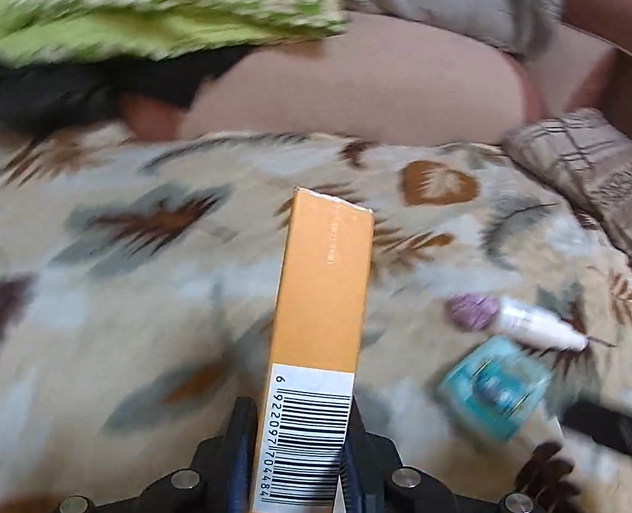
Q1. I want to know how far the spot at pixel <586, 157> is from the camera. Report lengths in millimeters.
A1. 522 millimeters

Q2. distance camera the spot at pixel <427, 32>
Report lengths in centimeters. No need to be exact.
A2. 58 centimeters

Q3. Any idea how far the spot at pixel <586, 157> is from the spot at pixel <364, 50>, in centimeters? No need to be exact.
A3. 42 centimeters

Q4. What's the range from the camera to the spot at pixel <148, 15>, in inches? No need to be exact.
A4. 15 inches

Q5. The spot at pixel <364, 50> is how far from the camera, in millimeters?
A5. 517 millimeters

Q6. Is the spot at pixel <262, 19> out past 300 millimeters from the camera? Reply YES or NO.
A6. YES

